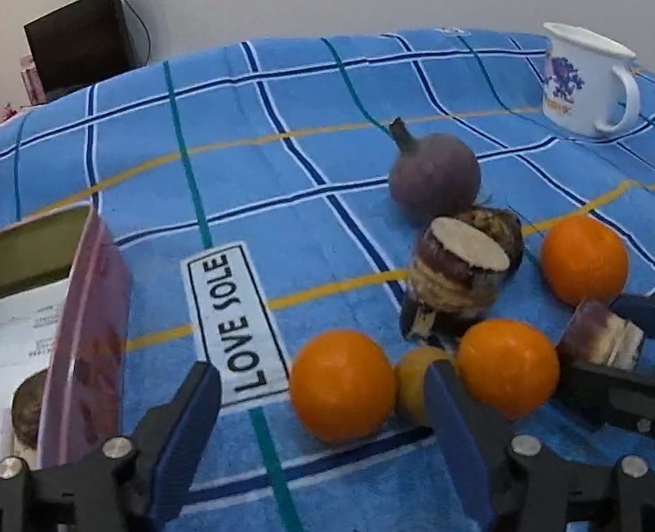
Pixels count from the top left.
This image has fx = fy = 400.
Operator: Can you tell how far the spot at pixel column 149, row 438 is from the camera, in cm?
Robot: 7.8 cm
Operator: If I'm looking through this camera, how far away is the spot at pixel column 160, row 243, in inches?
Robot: 8.6 in
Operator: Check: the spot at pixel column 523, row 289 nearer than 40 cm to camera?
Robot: Yep
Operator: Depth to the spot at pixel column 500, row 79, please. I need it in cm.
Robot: 36.1 cm
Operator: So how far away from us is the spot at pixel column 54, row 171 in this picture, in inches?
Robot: 10.4 in
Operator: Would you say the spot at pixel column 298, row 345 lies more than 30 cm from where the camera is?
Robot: Nope
